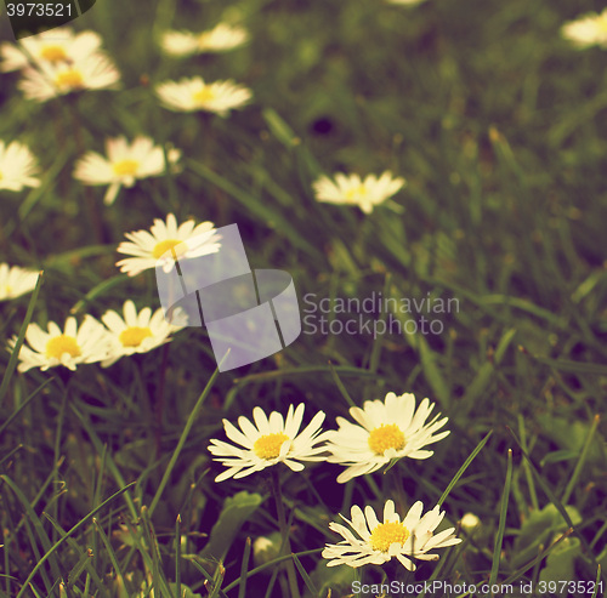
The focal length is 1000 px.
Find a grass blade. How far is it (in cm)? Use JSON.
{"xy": [185, 437], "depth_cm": 20.3}
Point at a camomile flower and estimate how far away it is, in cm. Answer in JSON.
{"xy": [389, 537], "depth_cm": 18.3}
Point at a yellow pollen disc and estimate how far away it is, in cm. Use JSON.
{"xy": [389, 535], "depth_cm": 18.3}
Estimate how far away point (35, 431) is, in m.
0.240
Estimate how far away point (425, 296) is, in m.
0.289
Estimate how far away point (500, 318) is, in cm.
26.7
